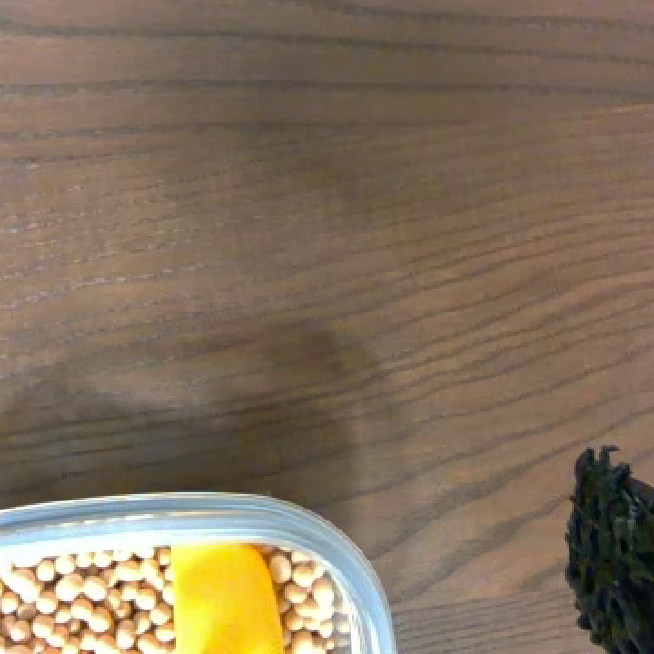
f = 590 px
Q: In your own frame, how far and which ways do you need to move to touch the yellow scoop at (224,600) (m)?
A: left 0.010, then down 0.069, then forward 0.046
